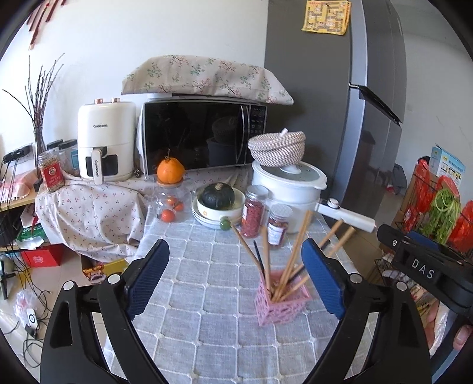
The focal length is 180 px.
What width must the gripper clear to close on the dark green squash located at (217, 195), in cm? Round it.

About 10 centimetres.

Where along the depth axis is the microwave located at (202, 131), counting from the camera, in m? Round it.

About 0.59 metres.

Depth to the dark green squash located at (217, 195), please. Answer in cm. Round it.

About 54 centimetres.

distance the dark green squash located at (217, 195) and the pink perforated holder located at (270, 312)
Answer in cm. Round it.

About 36 centimetres.

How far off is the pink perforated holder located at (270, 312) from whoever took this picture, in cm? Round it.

About 25 centimetres.

